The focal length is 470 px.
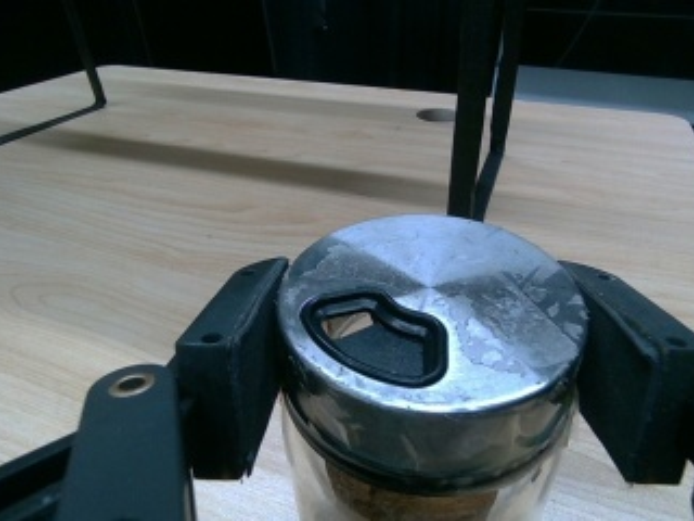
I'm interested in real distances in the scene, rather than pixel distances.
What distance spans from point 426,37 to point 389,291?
217.4 cm

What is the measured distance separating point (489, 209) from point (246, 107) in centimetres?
32.9

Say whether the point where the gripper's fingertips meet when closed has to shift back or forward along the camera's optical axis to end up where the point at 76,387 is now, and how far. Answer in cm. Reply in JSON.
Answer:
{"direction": "forward", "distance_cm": 9.8}

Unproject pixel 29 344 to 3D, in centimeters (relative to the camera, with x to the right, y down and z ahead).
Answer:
(-15.1, 4.0, 23.4)

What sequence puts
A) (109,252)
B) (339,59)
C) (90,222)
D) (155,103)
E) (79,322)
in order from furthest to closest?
(339,59) → (155,103) → (90,222) → (109,252) → (79,322)

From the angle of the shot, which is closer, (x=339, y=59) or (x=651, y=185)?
(x=651, y=185)

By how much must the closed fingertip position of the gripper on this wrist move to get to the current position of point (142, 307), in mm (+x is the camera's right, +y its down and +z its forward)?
(-123, 18, 142)

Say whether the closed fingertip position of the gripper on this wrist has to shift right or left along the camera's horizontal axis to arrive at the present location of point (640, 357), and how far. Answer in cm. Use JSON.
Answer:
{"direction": "right", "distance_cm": 2.7}

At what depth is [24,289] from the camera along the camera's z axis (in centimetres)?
27.1

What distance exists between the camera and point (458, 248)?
3.74 inches

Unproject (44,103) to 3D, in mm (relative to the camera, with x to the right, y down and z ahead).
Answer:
(-357, -187, 580)

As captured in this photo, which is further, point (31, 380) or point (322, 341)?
point (31, 380)

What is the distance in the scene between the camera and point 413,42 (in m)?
2.040

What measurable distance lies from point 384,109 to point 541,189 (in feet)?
0.765

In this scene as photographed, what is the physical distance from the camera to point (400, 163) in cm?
39.5

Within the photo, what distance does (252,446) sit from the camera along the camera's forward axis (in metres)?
0.075

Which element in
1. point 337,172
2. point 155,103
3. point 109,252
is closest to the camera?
point 109,252

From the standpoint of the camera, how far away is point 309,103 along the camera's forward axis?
0.545 meters

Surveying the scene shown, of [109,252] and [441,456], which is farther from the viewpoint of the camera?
[109,252]

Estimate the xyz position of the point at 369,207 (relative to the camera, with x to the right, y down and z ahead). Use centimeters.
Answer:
(1.7, -3.8, 33.4)

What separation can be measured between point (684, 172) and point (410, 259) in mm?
379

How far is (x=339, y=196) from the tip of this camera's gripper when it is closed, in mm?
244

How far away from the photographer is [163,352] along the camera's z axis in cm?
22.4

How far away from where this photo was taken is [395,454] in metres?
0.069

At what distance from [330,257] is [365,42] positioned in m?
2.122

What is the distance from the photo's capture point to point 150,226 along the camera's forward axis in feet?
1.063

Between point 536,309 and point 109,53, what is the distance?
5.629 ft
